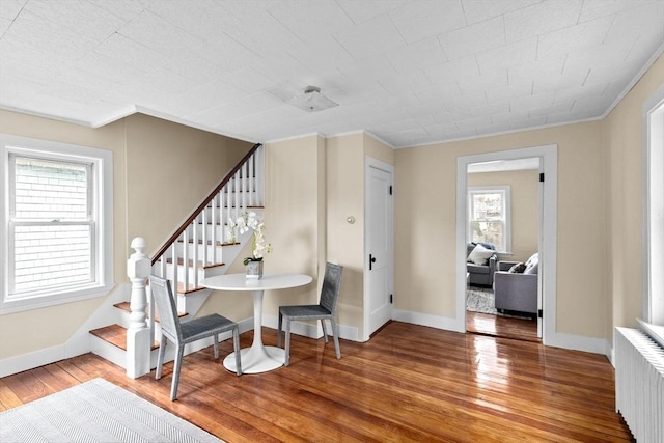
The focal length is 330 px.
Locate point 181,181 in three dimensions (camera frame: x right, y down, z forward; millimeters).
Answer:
(-2014, -540, 4414)

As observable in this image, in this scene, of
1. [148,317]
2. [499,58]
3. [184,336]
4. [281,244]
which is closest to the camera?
[499,58]

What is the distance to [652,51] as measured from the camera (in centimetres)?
200

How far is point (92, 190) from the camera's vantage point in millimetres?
3547

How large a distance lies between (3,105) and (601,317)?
595 cm

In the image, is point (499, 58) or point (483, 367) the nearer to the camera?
point (499, 58)

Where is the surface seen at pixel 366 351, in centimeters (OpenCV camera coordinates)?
(37, 138, 351)

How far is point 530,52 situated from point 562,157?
6.64 ft

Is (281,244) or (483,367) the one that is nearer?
(483,367)

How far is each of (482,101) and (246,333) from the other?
11.8 feet

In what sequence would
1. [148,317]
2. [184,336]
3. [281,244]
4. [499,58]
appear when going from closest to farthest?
[499,58]
[184,336]
[148,317]
[281,244]

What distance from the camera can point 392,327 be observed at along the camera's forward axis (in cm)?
430

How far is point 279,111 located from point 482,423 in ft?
9.74

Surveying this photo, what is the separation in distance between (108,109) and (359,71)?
7.65ft

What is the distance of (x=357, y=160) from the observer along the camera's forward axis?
12.4 ft

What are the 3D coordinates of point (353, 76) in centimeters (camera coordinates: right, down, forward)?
(15, -102, 232)

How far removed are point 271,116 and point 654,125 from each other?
295cm

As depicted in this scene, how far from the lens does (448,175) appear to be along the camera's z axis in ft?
13.9

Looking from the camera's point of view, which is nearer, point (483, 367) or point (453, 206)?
point (483, 367)

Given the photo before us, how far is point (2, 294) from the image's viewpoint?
2.92 metres

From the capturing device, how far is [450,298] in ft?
13.8

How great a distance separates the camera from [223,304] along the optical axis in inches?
153

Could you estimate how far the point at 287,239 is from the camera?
4.09 m
